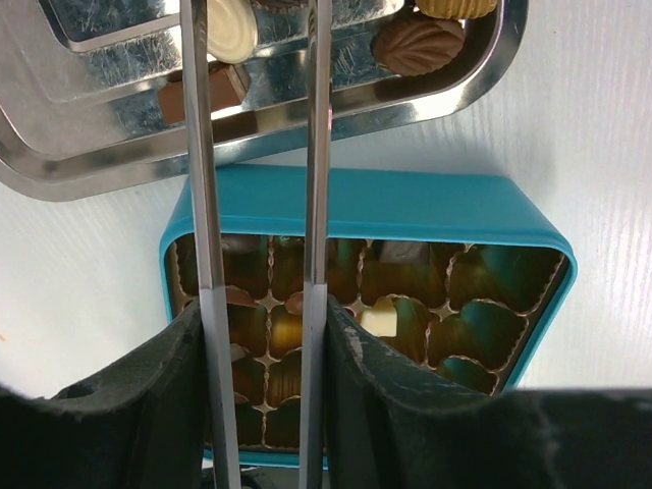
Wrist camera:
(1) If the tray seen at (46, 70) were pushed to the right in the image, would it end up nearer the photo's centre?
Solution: Yes.
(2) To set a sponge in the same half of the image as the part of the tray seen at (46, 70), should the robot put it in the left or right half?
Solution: Left.
